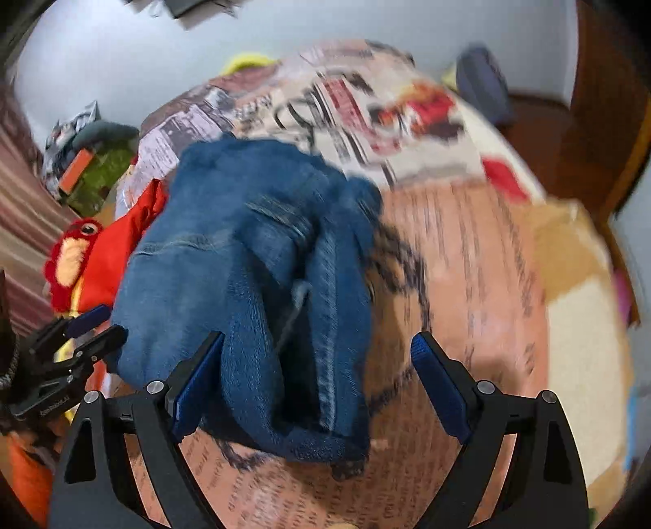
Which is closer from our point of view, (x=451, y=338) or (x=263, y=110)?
(x=451, y=338)

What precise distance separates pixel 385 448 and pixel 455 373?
0.10m

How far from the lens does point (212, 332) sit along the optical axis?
0.348 ft

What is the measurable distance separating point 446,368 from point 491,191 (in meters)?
0.22

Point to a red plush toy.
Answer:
(71,260)

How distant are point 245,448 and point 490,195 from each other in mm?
306

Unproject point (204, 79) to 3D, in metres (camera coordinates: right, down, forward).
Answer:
(-0.620, -1.038, 0.970)

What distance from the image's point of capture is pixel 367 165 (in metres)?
0.26

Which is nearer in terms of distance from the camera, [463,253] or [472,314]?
[472,314]

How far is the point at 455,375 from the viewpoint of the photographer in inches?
2.96

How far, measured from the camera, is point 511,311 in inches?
5.97

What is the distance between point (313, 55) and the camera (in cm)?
43.8

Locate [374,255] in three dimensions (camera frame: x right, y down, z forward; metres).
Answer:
(0.051, -0.013, 0.219)

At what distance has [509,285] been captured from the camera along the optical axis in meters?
0.16

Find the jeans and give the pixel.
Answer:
(244,285)

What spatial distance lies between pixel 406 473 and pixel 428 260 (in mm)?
171

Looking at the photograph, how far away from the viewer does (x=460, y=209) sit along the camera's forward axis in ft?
0.68

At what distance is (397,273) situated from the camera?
0.21m
